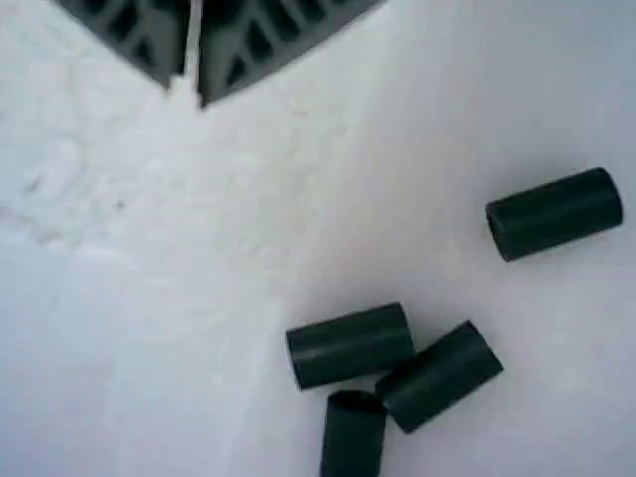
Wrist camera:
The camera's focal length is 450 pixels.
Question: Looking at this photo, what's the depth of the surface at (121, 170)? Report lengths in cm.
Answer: 31.3

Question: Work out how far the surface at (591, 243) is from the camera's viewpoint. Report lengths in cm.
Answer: 30.1

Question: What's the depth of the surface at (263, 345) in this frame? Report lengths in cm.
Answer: 27.9

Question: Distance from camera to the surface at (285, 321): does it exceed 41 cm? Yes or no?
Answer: No

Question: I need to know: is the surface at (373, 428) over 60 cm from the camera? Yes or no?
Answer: No

